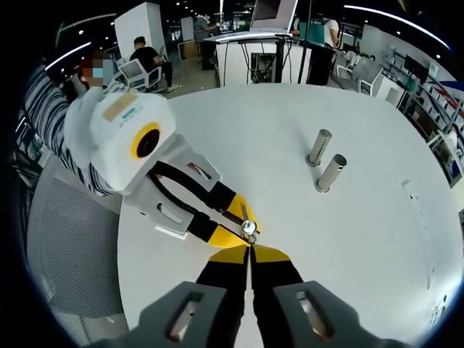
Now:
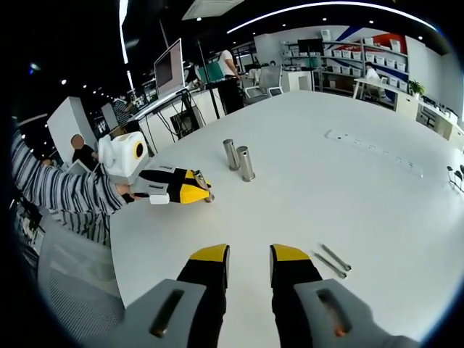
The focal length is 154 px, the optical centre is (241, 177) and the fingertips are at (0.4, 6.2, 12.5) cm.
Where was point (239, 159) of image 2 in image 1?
[328, 164]
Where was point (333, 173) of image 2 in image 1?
[389, 237]
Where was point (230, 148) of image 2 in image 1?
[324, 142]
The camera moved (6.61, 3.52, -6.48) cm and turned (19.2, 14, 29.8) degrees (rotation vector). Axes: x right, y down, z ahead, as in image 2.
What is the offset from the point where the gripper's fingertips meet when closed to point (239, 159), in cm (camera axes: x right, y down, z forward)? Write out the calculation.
Same point in image 1: (328, 164)
Lens distortion: too large to triangulate
Depth ~ 26.4 cm
Right of the camera = (x - centre x) * depth / focal length = (239 - 241) * 26.4 / 154 = -0.3 cm
Down from the camera = (y - centre y) * depth / focal length = (159 - 177) * 26.4 / 154 = -3.1 cm
Offset = (right, down, depth) - fingertips = (-0.3, -3.1, 26.4) - (0.4, 6.2, 12.5) = (-0.7, -9.3, 13.9) cm
Would the fingertips close on that exact spot? no
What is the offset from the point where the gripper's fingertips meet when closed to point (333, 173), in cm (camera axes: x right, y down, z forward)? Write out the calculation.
Same point in image 1: (389, 237)
Lens distortion: too large to triangulate
Depth ~ 25.2 cm
Right of the camera ~ 17.2 cm
Down from the camera ~ -0.7 cm
Offset = (right, down, depth) - fingertips = (17.2, -0.7, 25.2) - (0.4, 6.2, 12.5) = (16.8, -6.9, 12.7) cm
Would the fingertips close on that exact spot? no
